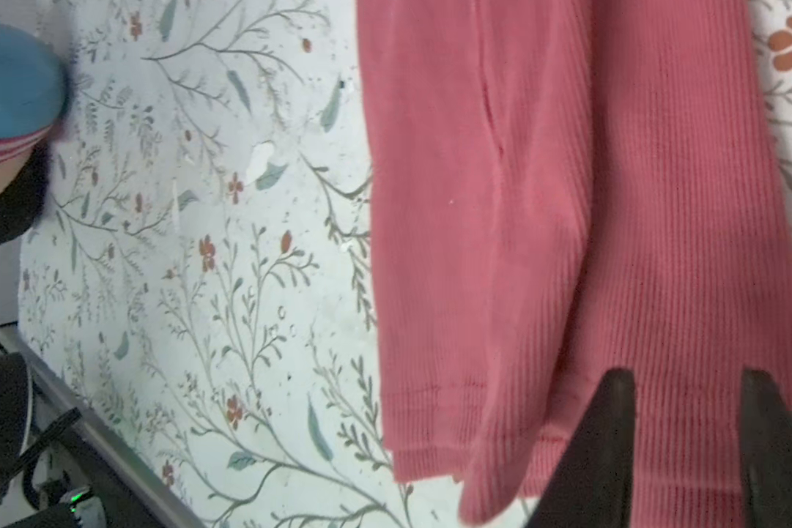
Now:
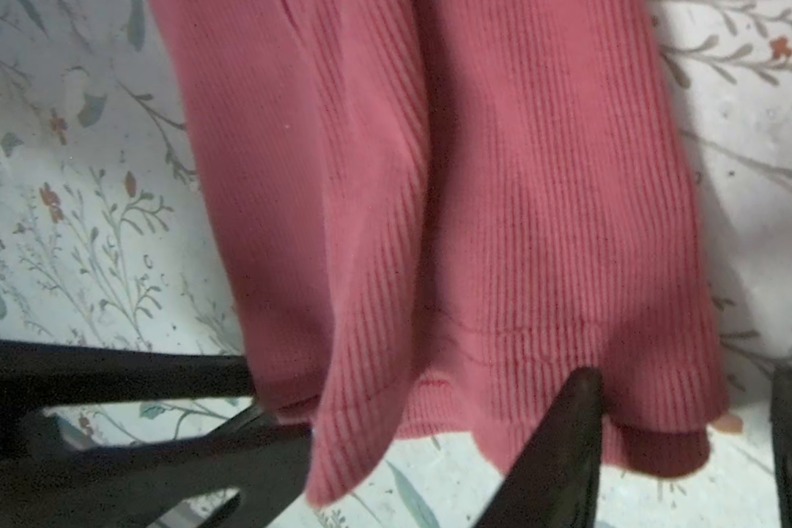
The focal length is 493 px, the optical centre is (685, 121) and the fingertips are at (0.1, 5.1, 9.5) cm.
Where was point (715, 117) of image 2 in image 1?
out of view
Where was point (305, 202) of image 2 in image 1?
[452, 266]
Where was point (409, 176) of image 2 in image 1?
[575, 245]
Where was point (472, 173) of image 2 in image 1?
[613, 248]
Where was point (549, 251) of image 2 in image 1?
[668, 321]
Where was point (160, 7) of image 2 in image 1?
[372, 100]
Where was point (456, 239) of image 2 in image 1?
[593, 303]
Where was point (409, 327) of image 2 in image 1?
[551, 376]
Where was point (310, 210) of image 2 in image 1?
[455, 273]
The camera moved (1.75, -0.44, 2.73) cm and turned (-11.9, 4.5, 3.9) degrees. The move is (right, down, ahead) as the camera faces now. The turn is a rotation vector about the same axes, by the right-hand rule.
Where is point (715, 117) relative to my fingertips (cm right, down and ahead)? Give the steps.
Match in image 1: out of view, so can't triangulate
Estimated depth ≈ 9.3 cm
Right of the camera = (x − centre x) × depth / focal length = (715 − 685) × 9.3 / 493 = 0.6 cm
Down from the camera = (y − centre y) × depth / focal length = (117 − 121) × 9.3 / 493 = -0.1 cm
Offset = (right, down, depth) − fingertips = (0.6, -0.1, 9.3) − (0.1, 5.1, 9.5) = (0.5, -5.2, -0.2) cm
Between the fingers? no
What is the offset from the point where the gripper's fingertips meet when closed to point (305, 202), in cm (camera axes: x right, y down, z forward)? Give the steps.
Match in image 1: (452, 266)
Lens distortion: small
Corrected for the turn = (452, 266) rotated by (11.9, -4.5, -3.9) degrees = (421, 180)
Disparity in x = 421 − 305 = 116 px
Pixels from centre = 421 − 685 = -264 px
Depth = (focal length × move right − pixels from centre × move ahead) / disparity = (493 × 1.75 − (-264) × 2.73) / 116 = (862.75 − (-720.72)) / 116 = 1583.47 / 116 = 13.7 cm
Right of the camera = (x − centre x) × depth / focal length = (305 − 685) × 13.7 / 493 = -10.6 cm
Down from the camera = (y − centre y) × depth / focal length = (202 − 121) × 13.7 / 493 = 2.3 cm
Offset = (right, down, depth) − fingertips = (-10.6, 2.3, 13.7) − (0.1, 5.1, 9.5) = (-10.7, -2.8, 4.2) cm
Between the fingers? no
